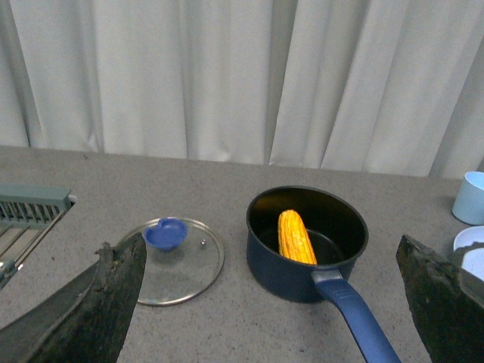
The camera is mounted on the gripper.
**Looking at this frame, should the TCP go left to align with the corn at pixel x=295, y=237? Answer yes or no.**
No.

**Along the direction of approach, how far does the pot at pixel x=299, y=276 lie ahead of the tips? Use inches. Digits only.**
7

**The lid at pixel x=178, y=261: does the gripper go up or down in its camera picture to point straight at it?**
down

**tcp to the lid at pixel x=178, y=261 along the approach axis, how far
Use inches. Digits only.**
10

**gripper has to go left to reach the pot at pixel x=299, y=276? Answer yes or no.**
No.

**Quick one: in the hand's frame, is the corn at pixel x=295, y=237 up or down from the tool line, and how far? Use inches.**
8 down

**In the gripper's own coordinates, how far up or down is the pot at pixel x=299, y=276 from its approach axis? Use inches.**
8 down

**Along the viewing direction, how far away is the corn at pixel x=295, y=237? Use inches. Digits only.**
17

